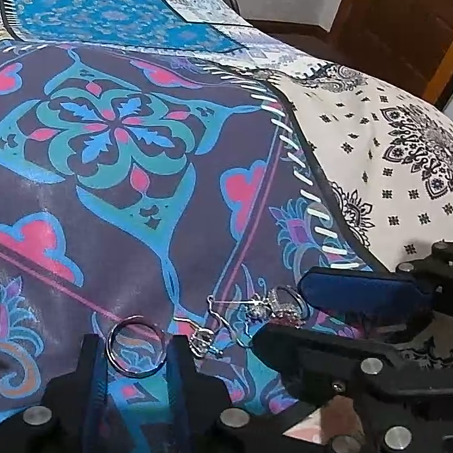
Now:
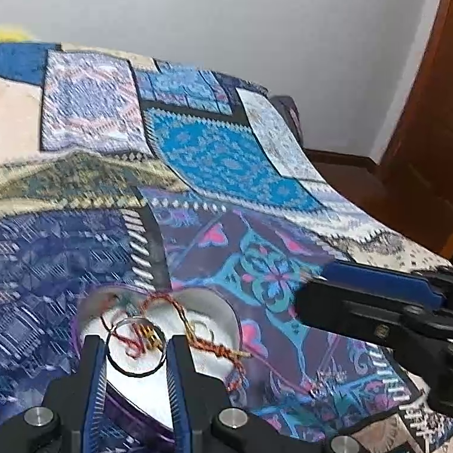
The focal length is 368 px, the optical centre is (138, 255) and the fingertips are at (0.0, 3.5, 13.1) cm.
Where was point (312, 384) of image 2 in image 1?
[197, 325]
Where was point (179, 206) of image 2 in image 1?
out of view
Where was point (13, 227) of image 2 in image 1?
out of view
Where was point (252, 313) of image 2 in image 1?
[50, 200]
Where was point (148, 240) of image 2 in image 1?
out of view
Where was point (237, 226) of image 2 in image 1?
[52, 62]
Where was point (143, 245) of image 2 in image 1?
out of view
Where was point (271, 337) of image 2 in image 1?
[90, 241]
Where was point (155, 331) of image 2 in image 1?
out of view
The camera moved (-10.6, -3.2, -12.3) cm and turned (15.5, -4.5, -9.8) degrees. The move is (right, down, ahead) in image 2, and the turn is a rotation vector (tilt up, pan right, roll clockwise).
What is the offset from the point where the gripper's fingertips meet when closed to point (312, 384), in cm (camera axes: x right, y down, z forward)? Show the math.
Match in image 1: (197, 325)
Lens distortion: too large to triangulate
Estimated depth ≈ 24.2 cm
Right of the camera ≈ 13.1 cm
Down from the camera ≈ 9.6 cm
Offset = (right, down, depth) - fingertips = (13.1, 9.6, 24.2) - (0.0, 3.5, 13.1) = (13.1, 6.1, 11.1) cm
Between the fingers? no
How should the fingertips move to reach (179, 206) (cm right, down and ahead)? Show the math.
Match in image 1: out of view, so can't triangulate
Estimated depth ≈ 32.5 cm
Right of the camera = (x - centre x) * depth / focal length = (179 - 138) * 32.5 / 368 = 3.6 cm
Down from the camera = (y - centre y) * depth / focal length = (206 - 255) * 32.5 / 368 = -4.3 cm
Offset = (right, down, depth) - fingertips = (3.6, -4.3, 32.5) - (0.0, 3.5, 13.1) = (3.6, -7.8, 19.4) cm
Between the fingers? no
